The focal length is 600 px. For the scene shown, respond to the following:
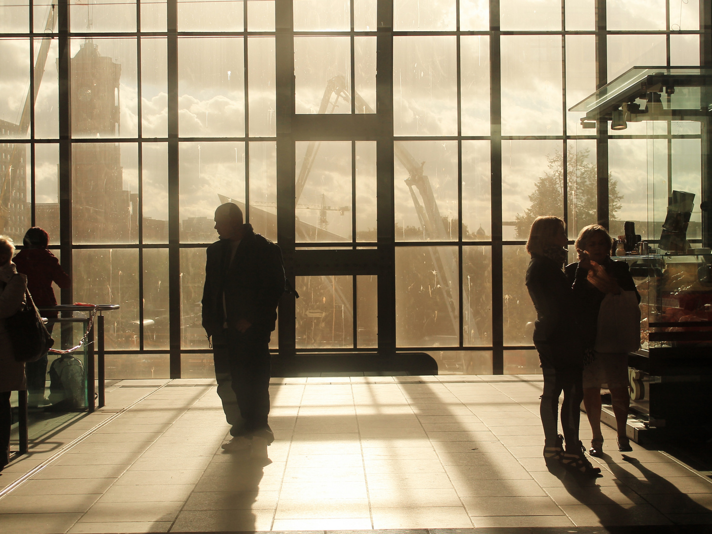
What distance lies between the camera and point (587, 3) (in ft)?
27.8

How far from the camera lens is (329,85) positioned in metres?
8.47

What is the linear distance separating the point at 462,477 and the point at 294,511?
3.69 feet

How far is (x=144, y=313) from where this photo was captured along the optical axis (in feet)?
27.3

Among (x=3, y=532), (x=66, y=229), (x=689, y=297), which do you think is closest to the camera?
(x=3, y=532)

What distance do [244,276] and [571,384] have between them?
2.29m

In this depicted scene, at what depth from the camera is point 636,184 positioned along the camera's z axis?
8.15 m

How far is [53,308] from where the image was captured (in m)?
5.44

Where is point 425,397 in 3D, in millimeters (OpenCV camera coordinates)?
(736, 1380, 6355)

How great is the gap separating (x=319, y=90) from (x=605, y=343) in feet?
18.7

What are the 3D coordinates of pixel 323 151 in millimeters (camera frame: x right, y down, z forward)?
(-462, -1631, 8449)

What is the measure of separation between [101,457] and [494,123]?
6.47 metres

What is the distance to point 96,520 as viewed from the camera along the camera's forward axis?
3.18 metres

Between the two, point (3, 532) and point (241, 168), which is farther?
point (241, 168)

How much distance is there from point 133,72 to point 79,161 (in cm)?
145

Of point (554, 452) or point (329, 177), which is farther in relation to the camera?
point (329, 177)

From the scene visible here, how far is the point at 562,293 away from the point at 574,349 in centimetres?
35

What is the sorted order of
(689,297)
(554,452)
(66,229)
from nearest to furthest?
(554,452)
(689,297)
(66,229)

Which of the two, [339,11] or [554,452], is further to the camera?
[339,11]

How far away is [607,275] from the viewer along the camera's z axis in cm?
420

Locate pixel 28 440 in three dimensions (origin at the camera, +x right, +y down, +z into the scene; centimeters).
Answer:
(-261, 138, 480)

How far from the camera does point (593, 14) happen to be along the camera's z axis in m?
8.45

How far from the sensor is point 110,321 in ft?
27.3
